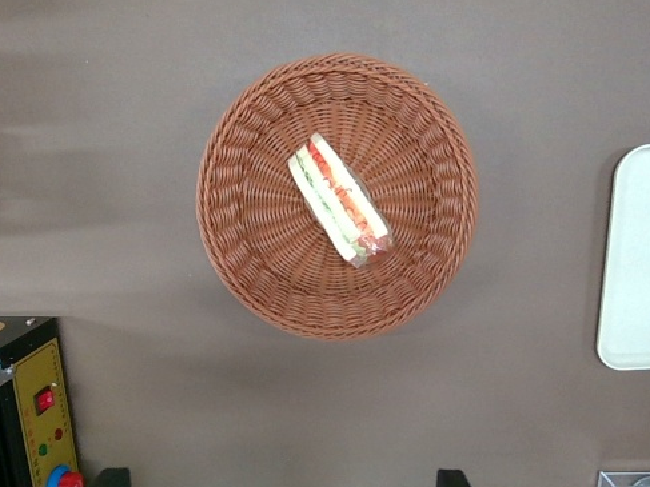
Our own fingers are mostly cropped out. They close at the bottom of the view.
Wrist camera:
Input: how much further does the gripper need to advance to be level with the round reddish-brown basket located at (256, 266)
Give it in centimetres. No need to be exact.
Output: Along the gripper's pointing direction, the round reddish-brown basket located at (256, 266) lies ahead of the fingertips by 44 cm.
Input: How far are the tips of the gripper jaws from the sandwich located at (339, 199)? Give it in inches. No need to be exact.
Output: The distance from the fingertips to the sandwich located at (339, 199) is 15 in.
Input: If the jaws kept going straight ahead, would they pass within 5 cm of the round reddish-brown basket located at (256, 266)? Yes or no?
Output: No
